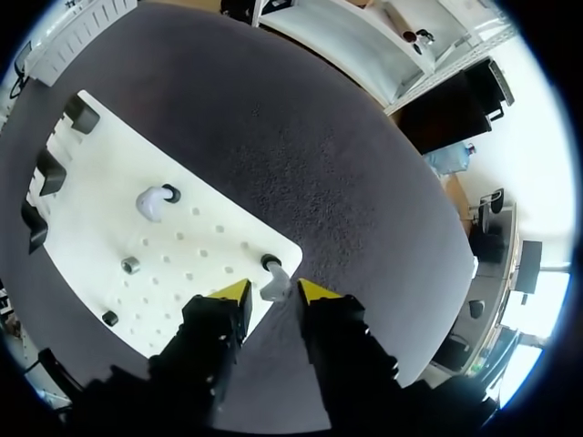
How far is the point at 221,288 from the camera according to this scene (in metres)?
0.12

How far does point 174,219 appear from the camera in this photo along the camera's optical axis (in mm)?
115

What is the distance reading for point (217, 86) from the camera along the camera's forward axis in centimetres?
13.2

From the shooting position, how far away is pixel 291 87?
14.7 centimetres

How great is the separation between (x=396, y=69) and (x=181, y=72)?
169.4cm

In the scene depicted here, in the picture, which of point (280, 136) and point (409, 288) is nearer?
point (280, 136)

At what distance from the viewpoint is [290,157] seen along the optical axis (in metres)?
0.14

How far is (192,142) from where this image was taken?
12.6 cm

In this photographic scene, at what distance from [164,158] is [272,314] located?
0.461ft

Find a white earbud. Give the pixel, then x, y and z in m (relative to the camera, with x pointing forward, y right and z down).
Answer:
(274, 285), at (0.094, -0.003, 0.037)

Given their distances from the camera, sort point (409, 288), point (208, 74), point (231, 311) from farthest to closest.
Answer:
point (409, 288)
point (208, 74)
point (231, 311)

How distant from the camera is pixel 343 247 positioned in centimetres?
15.0

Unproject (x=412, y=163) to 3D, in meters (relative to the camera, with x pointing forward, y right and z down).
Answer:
(0.178, 0.151, -0.056)

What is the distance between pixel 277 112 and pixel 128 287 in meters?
0.18

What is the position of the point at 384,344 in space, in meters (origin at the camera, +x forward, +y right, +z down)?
(0.161, 0.123, 0.155)

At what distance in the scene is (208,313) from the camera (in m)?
0.07

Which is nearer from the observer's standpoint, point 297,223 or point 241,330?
point 241,330

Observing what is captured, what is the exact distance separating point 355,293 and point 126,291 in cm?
19.1
